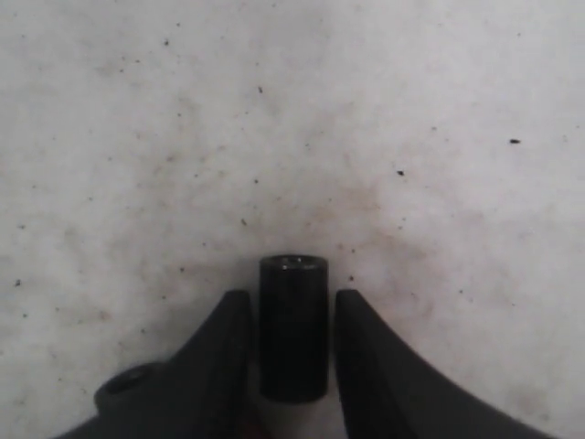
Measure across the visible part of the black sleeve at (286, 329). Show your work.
Physical span ~ 1.7 cm
Endpoints: (258, 329), (328, 329)
Apparent span = 328 - 258 = 70 px
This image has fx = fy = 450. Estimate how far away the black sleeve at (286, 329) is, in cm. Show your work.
Distance = focal length * physical span / apparent span = 450 * 1.7 / 70 = 10.9 cm
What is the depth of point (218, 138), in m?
0.116
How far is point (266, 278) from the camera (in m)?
0.104
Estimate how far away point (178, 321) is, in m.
0.118
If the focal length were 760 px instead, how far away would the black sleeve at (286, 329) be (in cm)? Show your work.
Distance = focal length * physical span / apparent span = 760 * 1.7 / 70 = 18.5 cm
